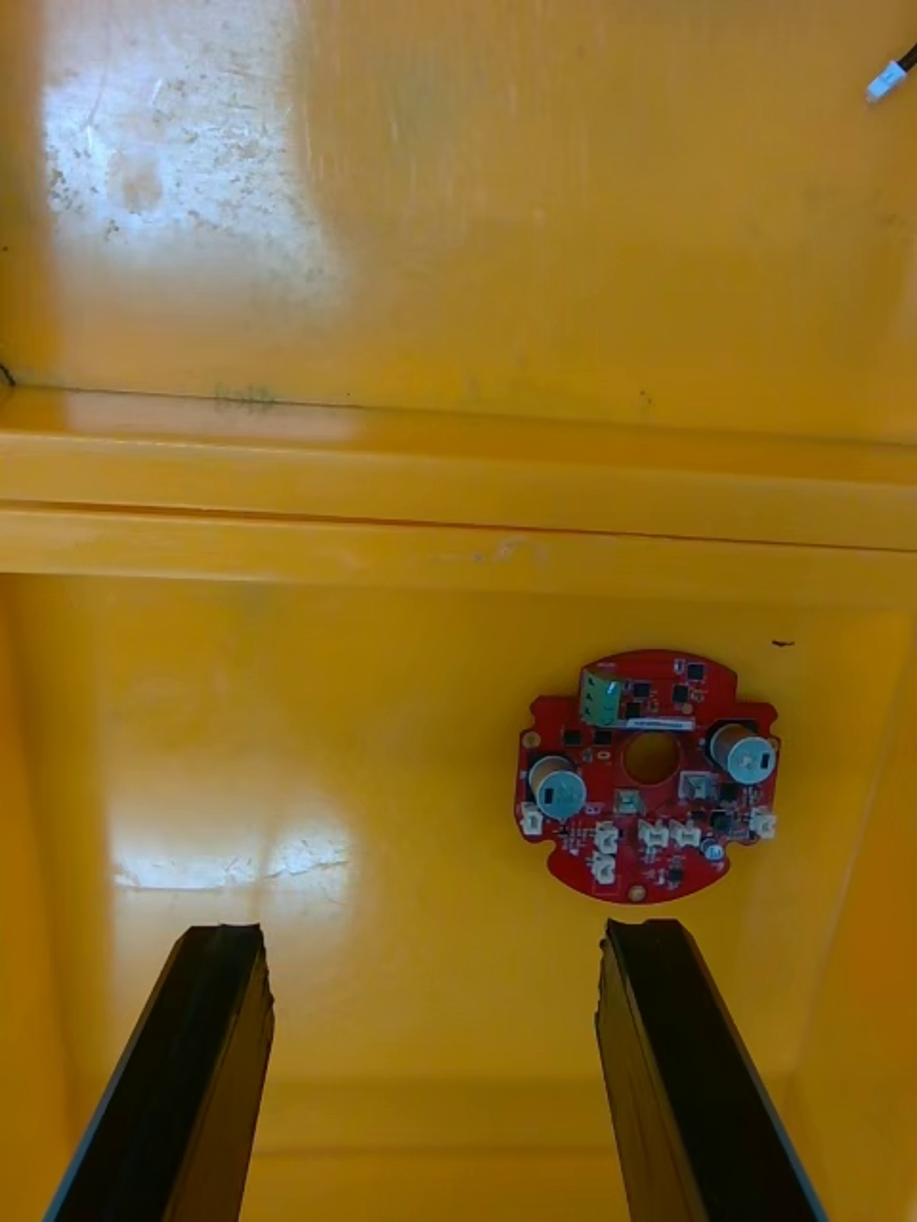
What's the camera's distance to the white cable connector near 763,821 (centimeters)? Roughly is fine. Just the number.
26
